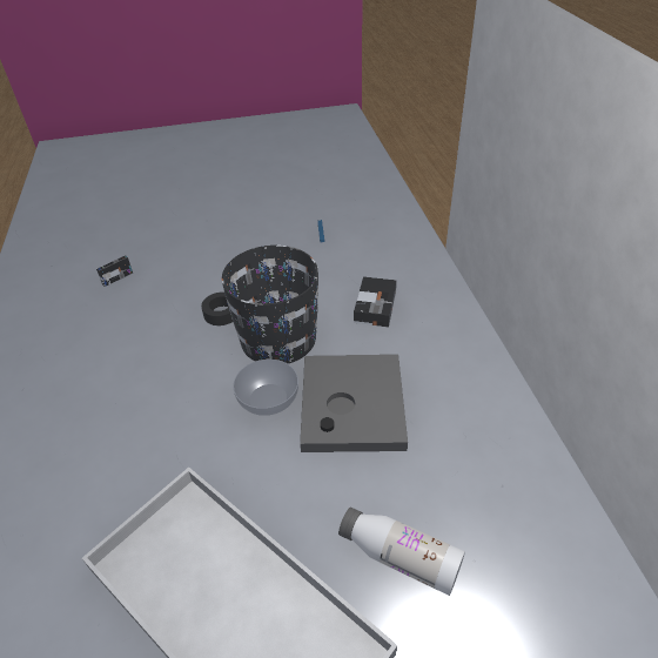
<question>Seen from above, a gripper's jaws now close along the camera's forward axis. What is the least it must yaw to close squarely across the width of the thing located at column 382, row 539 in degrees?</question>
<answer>28</answer>
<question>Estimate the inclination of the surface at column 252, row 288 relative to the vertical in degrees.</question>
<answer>4</answer>
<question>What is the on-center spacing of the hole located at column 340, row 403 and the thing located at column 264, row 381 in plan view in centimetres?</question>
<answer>9.5</answer>
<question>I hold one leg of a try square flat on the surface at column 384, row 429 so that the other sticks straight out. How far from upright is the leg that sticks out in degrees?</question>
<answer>0</answer>
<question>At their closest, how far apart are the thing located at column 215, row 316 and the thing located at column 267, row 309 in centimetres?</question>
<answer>2.2</answer>
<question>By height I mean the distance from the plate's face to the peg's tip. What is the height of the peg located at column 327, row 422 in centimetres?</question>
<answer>0.7</answer>
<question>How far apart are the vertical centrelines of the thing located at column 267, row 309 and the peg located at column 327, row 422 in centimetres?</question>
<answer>18.4</answer>
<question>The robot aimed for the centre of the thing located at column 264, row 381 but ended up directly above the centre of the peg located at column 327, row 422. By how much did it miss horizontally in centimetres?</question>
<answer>9.4</answer>
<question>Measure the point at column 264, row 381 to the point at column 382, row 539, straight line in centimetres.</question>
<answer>27.5</answer>
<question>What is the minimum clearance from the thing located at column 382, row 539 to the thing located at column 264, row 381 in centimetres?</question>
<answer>15.5</answer>
